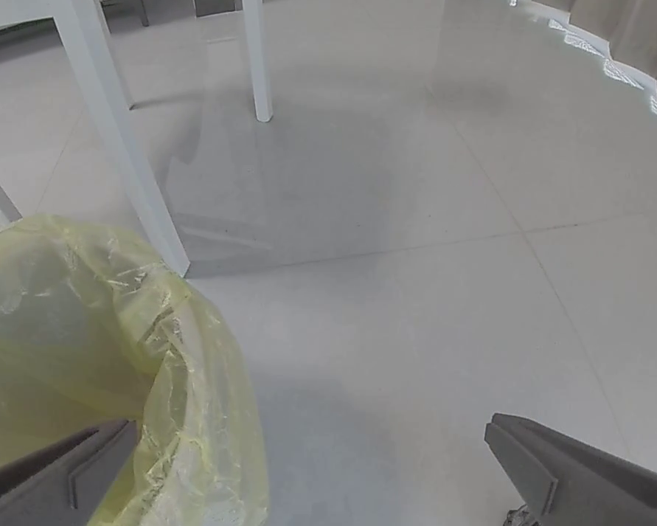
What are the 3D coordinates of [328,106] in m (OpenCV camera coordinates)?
(0.002, -0.318, 0.745)

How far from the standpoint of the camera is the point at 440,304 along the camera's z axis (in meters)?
0.486

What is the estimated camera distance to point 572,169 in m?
0.651

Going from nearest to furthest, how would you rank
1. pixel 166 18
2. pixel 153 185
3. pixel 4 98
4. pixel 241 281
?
pixel 153 185
pixel 241 281
pixel 4 98
pixel 166 18

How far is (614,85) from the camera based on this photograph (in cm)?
88.4

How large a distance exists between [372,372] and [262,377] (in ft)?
0.411

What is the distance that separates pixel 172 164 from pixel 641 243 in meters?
0.830

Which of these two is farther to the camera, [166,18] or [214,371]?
[166,18]

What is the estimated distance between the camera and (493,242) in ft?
1.789

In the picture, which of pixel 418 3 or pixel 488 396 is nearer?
pixel 488 396

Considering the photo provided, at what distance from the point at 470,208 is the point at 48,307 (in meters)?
0.564

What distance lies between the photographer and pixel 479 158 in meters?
0.659

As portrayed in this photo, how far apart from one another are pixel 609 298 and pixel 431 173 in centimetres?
34.1

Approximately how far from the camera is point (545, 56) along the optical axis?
0.951 metres

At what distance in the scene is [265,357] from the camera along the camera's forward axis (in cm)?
44.2

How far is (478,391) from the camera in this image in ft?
1.374

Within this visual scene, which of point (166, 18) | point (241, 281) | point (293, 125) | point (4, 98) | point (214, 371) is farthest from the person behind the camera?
point (166, 18)

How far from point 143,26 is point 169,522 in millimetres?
1421

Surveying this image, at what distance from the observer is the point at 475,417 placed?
402mm

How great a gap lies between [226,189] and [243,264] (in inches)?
6.10

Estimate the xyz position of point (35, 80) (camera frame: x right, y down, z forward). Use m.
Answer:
(-0.880, -0.536, 0.887)

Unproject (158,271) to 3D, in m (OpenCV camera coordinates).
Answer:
(-0.102, 0.006, 0.217)

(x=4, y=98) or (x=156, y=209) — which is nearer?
(x=156, y=209)
